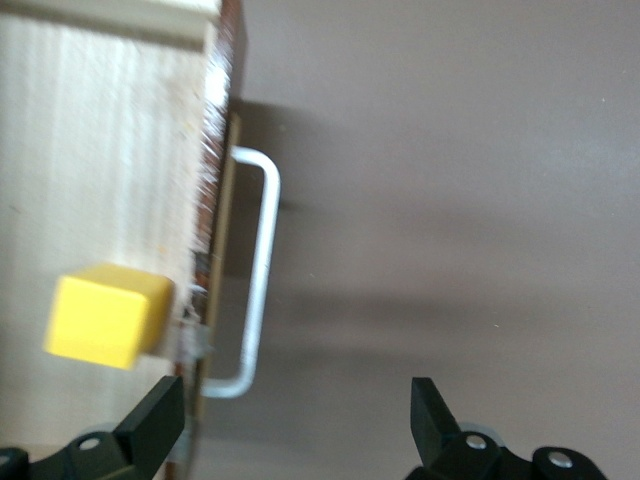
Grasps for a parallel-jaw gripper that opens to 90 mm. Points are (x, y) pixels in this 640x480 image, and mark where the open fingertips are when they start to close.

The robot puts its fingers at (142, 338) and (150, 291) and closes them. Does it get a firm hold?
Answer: No

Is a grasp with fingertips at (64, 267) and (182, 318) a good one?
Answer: Yes

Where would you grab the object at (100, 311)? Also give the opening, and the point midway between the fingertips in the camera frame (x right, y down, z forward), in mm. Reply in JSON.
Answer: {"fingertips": [[64, 273], [179, 320]], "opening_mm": 80, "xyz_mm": [-134, 36, 259]}

